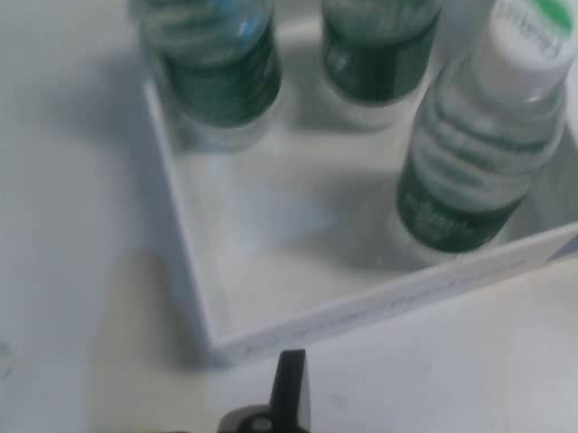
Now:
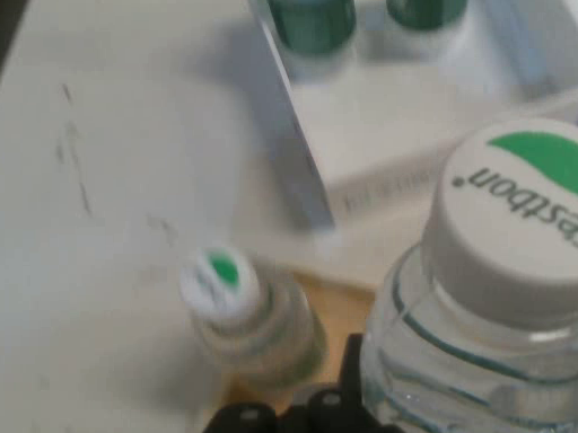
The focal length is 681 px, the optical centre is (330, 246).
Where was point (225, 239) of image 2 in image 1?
[87, 372]
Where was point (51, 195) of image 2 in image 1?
out of view
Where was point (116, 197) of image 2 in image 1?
out of view
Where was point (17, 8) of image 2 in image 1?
out of view
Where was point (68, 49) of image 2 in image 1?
out of view
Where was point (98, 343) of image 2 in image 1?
out of view
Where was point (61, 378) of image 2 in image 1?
out of view
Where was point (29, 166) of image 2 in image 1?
out of view
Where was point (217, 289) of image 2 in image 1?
out of view
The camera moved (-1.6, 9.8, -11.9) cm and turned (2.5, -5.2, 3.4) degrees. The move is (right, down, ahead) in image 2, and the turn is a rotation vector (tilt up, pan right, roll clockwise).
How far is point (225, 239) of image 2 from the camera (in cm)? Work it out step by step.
In image 1: (87, 372)
Lens distortion: small
Corrected for the turn = (87, 372) rotated by (-2.5, 5.2, -3.4) degrees = (161, 411)
Disparity in y = 411 - 239 = 172 px
Pixels from centre = 411 - 246 = 165 px
Depth = (focal length * move down - pixels from centre * move ahead) / disparity = (681 * 9.8 - 165 * (-11.9)) / 172 = (6673.8 - (-1963.5)) / 172 = 8637.3 / 172 = 50.2 cm
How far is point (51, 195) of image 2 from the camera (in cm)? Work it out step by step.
In image 1: out of view, so can't triangulate
Depth by eye: about 52.9 cm
